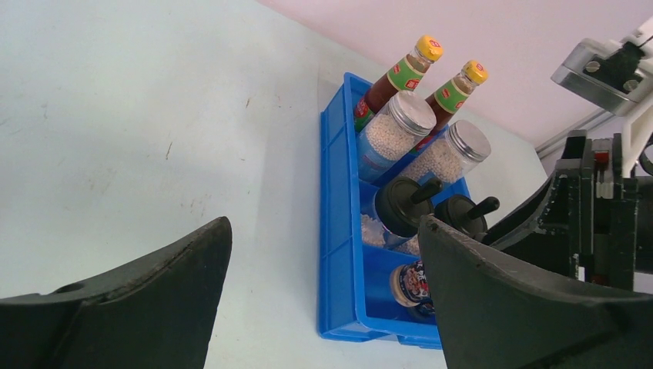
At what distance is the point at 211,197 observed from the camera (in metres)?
0.364

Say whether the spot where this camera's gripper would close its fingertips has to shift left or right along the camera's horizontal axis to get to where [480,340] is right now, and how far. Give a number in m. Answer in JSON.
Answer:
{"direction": "right", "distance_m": 0.043}

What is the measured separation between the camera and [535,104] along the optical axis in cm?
81.4

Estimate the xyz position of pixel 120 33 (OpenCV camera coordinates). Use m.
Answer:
(-0.265, -0.195, 0.418)

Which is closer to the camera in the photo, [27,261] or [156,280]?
[156,280]

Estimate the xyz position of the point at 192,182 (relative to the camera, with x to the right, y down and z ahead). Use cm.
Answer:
(-14.8, -0.3, 36.2)

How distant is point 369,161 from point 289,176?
106 mm

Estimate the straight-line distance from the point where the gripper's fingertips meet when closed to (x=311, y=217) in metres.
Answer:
0.268

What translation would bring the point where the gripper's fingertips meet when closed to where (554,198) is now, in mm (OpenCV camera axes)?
(127, -10, 34)

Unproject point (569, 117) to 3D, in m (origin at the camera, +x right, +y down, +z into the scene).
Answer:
(0.624, -0.177, 0.848)

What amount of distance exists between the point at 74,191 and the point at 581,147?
40.8cm

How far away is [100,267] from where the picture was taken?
0.919 ft

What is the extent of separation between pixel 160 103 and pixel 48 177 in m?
0.144

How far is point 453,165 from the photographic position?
40.8 cm

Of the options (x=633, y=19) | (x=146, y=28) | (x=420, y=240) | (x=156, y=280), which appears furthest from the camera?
(x=633, y=19)

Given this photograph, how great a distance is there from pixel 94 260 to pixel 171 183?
102 mm

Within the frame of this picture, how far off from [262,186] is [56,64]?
25.6 centimetres

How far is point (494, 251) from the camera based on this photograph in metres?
0.102

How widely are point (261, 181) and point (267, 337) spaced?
17.8 cm

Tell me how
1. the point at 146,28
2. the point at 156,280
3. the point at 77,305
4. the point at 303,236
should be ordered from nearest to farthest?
the point at 77,305 → the point at 156,280 → the point at 303,236 → the point at 146,28

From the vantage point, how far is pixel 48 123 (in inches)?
12.57

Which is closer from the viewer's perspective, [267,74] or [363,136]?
[363,136]

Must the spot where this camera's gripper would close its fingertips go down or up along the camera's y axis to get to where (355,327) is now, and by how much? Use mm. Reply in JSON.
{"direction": "down", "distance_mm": 113}

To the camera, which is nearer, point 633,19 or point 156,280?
point 156,280

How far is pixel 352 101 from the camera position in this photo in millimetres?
483

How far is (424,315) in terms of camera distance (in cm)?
39.2

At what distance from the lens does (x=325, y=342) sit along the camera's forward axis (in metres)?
0.343
